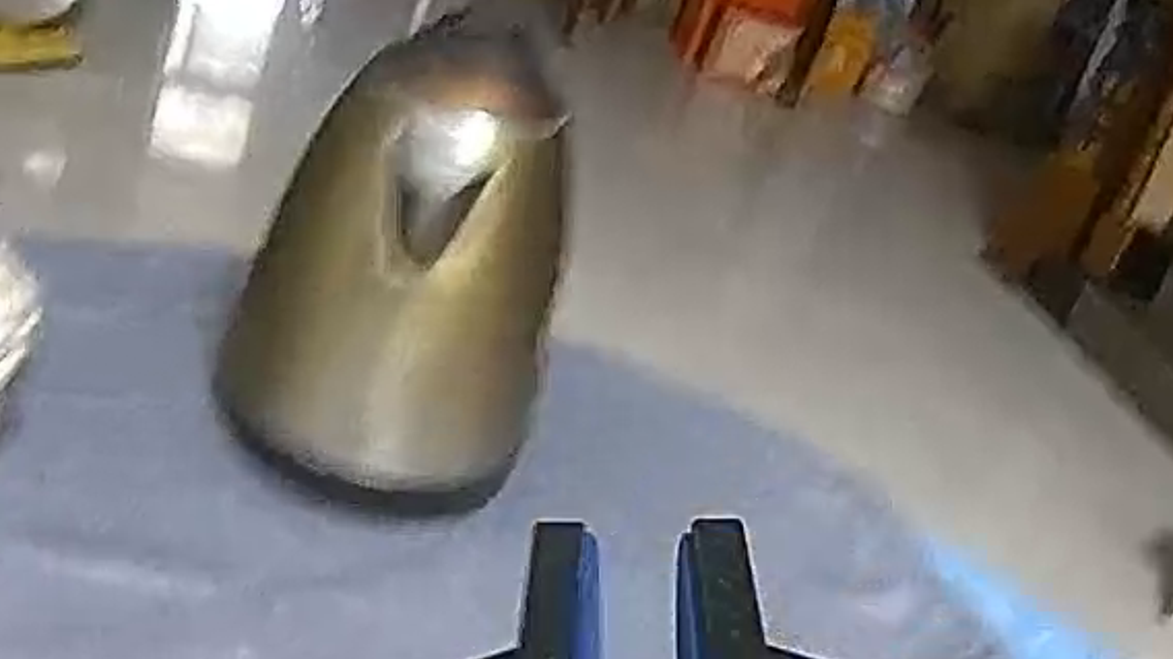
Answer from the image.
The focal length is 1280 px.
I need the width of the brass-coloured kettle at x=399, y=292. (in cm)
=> That'd be about 14.3 cm.
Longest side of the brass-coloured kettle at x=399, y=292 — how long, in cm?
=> Probably 22.8 cm.
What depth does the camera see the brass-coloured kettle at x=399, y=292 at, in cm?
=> I'd say 58.8 cm.
